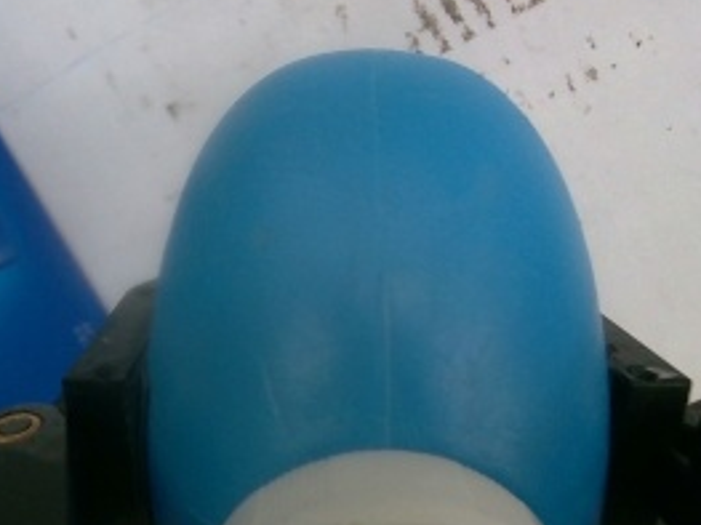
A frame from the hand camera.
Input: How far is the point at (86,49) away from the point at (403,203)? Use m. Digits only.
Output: 0.248
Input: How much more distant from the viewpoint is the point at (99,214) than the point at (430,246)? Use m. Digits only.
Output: 0.211
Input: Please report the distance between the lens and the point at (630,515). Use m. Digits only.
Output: 0.083
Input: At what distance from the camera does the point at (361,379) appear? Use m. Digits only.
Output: 0.067
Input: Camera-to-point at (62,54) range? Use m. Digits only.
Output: 0.263
